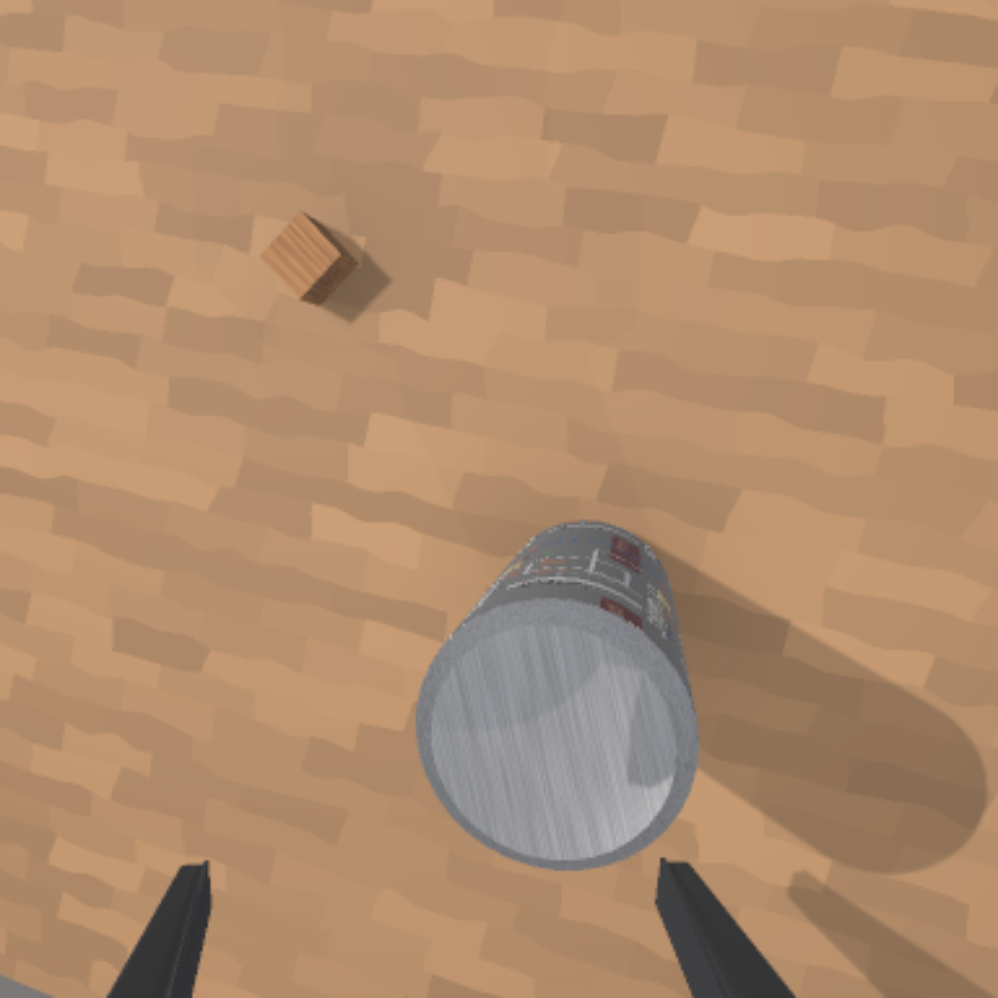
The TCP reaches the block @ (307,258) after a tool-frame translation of 3 cm left, 8 cm up and 18 cm forward.
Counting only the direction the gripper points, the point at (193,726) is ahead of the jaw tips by 18 cm.
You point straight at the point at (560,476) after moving 5 cm right and 2 cm up.
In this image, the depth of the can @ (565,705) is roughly 17 cm.
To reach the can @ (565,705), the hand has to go right.
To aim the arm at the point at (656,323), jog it 8 cm right and 7 cm up.
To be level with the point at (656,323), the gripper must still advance 17 cm.
